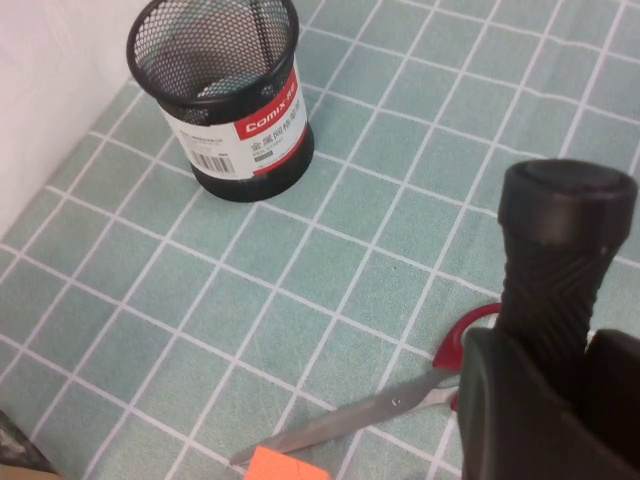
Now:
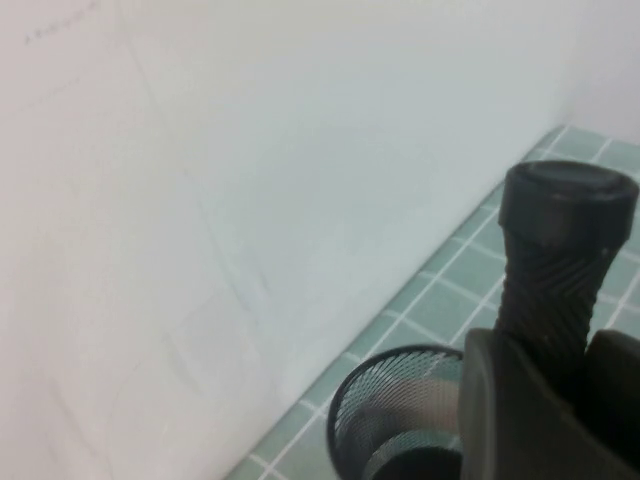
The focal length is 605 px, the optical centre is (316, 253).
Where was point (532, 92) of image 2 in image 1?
out of view
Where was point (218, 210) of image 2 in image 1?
out of view
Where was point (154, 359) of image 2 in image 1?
out of view
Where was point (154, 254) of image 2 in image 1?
out of view
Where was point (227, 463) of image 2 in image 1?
[78, 145]
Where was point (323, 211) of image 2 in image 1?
out of view
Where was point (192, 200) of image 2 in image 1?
out of view
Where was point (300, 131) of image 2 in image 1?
out of view
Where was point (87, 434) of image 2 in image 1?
out of view
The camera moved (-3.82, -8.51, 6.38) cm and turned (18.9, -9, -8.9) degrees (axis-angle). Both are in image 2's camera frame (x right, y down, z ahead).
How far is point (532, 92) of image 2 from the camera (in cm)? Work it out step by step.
Same point in image 1: out of view, so can't triangulate
Depth: about 52.9 cm
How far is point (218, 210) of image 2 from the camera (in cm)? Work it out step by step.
Same point in image 1: out of view, so can't triangulate
Depth: about 30.3 cm
